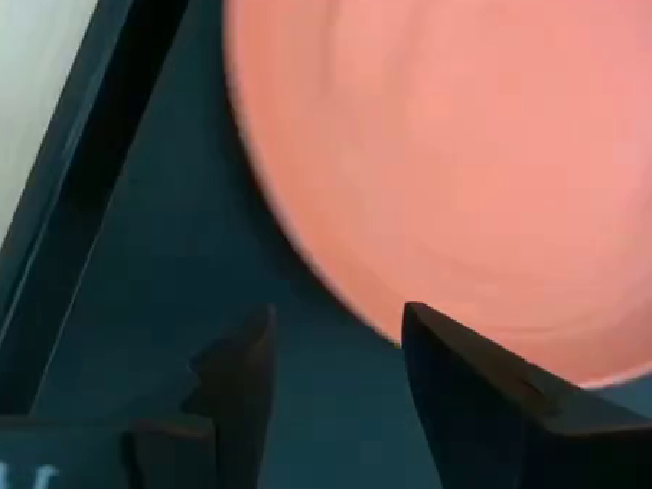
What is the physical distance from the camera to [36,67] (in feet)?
0.497

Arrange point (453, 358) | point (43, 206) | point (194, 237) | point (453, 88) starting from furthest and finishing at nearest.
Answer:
point (453, 88)
point (194, 237)
point (43, 206)
point (453, 358)

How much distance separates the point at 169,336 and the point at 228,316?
2.2cm

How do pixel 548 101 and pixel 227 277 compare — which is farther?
pixel 548 101

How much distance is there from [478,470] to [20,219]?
5.51 inches

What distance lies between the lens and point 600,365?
0.192m

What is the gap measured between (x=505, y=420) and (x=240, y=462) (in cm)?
3.9

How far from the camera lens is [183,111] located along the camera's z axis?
0.537 feet

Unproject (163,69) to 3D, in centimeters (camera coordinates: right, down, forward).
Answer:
(-5.8, -6.2, 16.1)

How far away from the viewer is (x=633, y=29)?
0.670 feet

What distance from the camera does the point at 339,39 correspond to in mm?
172

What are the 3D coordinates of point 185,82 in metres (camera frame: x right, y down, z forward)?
(-0.051, -0.058, 0.164)

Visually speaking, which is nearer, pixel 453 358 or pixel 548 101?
pixel 453 358

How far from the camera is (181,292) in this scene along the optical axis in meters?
0.164

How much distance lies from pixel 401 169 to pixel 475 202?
34 mm

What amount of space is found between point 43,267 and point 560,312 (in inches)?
7.72

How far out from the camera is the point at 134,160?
160 millimetres

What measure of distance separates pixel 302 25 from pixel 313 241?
0.078 m

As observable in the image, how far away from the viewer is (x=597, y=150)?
0.668ft

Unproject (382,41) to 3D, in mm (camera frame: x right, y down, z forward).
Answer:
(21, -77, 177)

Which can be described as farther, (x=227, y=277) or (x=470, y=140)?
(x=470, y=140)

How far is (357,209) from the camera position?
176 millimetres

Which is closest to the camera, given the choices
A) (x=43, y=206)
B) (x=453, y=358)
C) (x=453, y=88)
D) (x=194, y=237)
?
(x=453, y=358)
